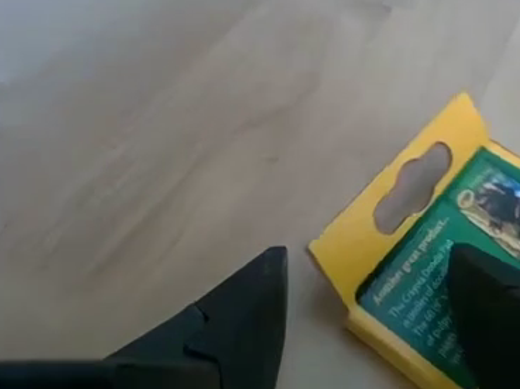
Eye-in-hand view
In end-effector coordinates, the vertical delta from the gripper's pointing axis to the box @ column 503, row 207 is 11 mm up.
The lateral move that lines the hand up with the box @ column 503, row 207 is 34 mm right.
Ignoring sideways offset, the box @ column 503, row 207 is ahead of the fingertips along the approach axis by 7 mm.
